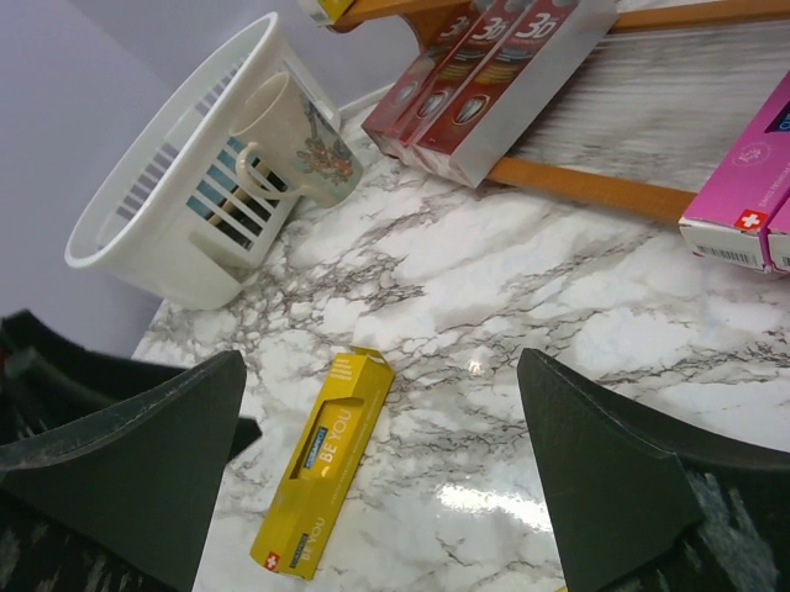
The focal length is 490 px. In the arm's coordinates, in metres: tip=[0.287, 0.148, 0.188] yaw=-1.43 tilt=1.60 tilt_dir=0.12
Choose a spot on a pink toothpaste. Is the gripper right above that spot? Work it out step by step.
Pink toothpaste: at (725, 225)
Spot straight below the gripper: (580, 513)
Offset right in the image ≈ 0.119 m
Offset up in the image ≈ 0.090 m
Image right, in the arm's axes = (cos(yaw), sin(yaw)) = (cos(-1.43), sin(-1.43)) = (0.140, -0.990)
Image up, in the arm's axes = (-sin(yaw), cos(yaw)) = (0.990, 0.140)
Move = offset right × image right + offset up × image up = 0.119 × (0.140, -0.990) + 0.090 × (0.990, 0.140) = (0.106, -0.105) m
Goal = tip + move = (0.287, 0.148) + (0.106, -0.105) = (0.393, 0.043) m
Length of the move = √(0.106² + (-0.105)²) = 0.149 m
Lined up (within 0.02 m)? 0.149 ≥ 0.02, so no
